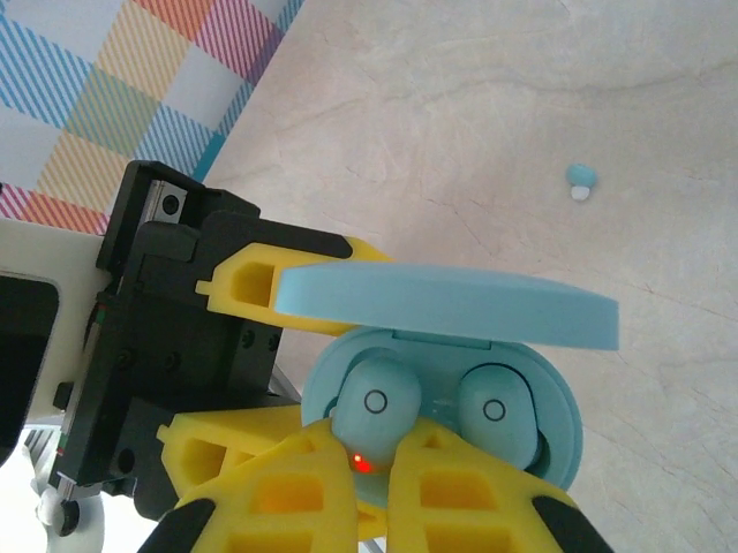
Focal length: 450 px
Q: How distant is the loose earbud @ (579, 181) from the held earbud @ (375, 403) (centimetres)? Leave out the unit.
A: 30.7
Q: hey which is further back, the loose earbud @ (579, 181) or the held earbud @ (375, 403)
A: loose earbud
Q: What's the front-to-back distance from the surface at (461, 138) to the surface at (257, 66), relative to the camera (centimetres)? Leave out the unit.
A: 25.0
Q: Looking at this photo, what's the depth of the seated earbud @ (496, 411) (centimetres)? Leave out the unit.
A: 8.5
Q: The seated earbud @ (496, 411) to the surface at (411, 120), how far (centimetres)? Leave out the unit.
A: 40.1
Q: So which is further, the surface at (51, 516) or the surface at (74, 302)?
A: surface at (51, 516)
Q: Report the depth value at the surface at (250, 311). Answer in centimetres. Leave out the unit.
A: 11.0
